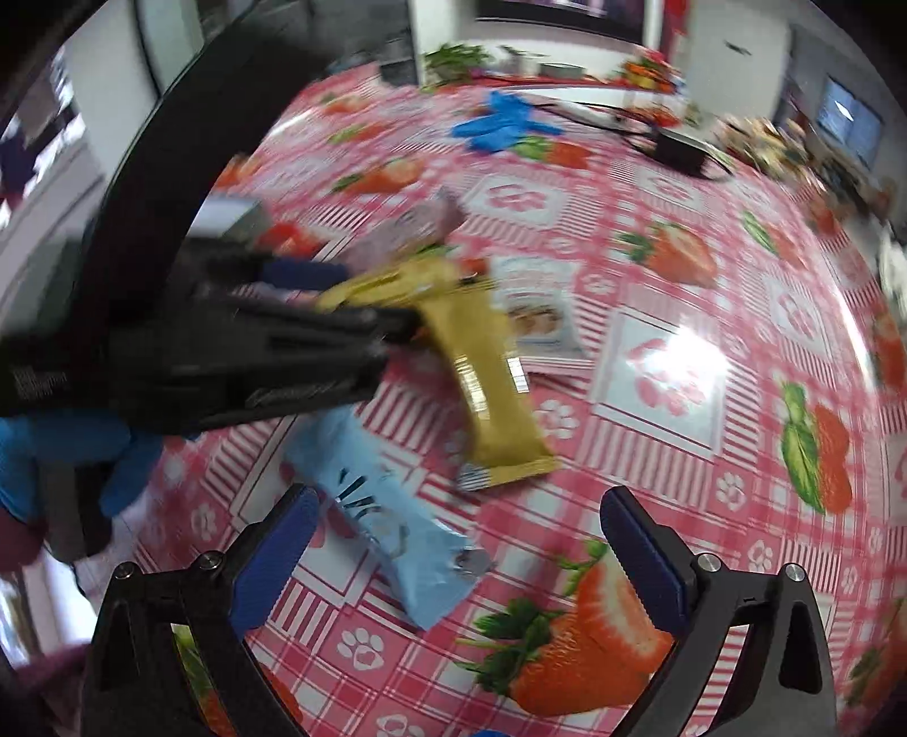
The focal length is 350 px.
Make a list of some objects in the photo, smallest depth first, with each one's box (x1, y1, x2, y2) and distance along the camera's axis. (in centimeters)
- light blue snack packet: [285, 406, 491, 629], 11.1 cm
- white snack packet: [489, 256, 593, 376], 15.5 cm
- pink snack packet: [337, 187, 465, 275], 19.6 cm
- blue glove: [451, 91, 562, 153], 29.4 cm

